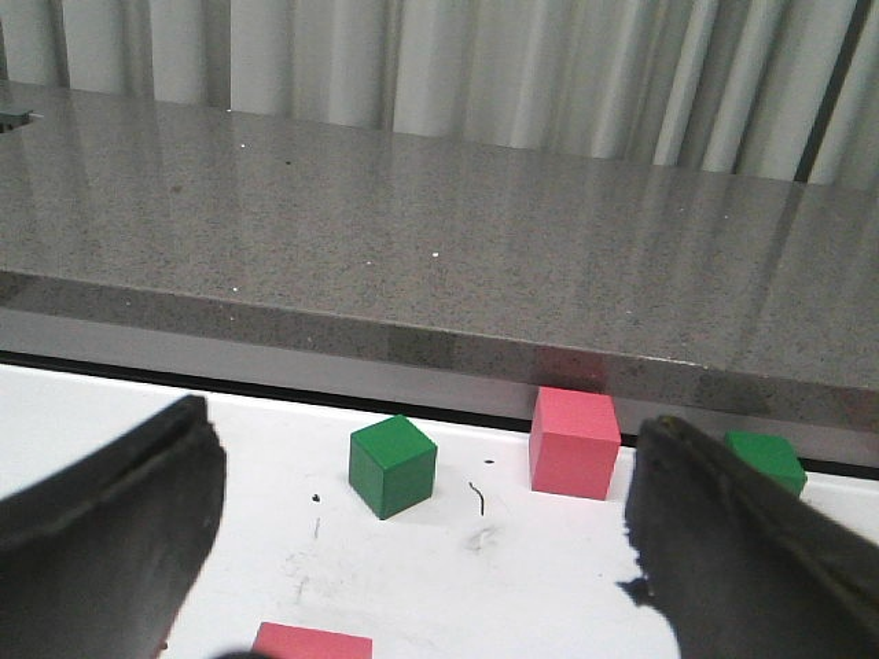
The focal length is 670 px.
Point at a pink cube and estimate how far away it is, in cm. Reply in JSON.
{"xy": [574, 431], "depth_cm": 51.6}
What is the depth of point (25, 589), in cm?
6.5
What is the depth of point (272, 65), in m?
1.108
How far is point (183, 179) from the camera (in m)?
0.828
